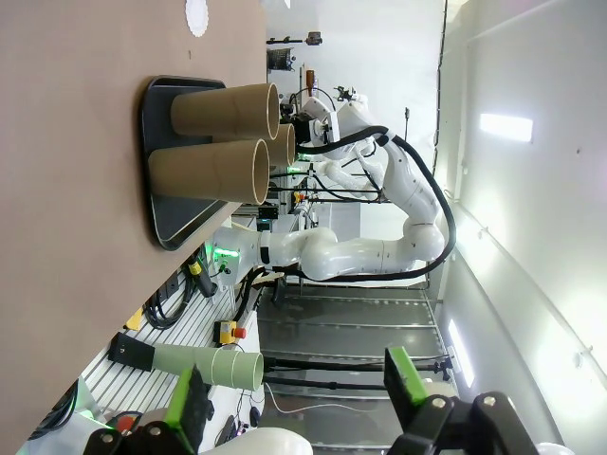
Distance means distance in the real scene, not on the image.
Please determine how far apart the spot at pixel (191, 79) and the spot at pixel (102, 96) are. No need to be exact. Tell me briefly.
0.2m
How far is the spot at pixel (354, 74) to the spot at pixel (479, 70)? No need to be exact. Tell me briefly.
Just about 1.5m.
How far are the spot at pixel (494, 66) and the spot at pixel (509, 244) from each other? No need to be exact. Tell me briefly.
Looks like 1.9m.
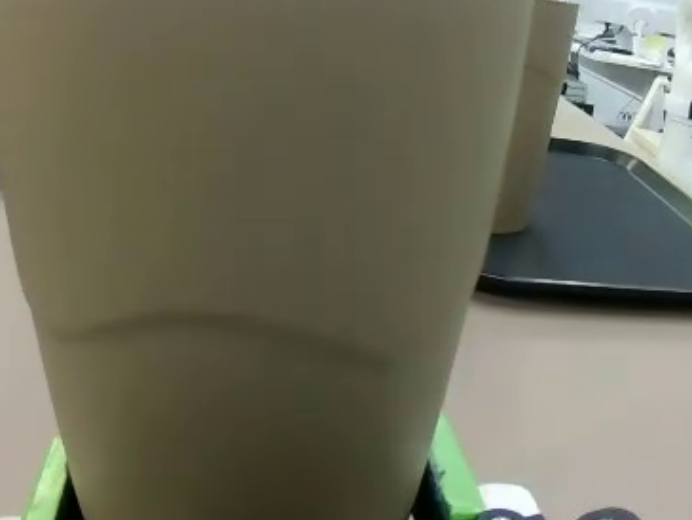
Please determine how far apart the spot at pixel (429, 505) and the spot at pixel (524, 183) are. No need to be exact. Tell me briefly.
0.4m
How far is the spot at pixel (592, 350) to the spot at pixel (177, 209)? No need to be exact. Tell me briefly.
Just about 0.3m.
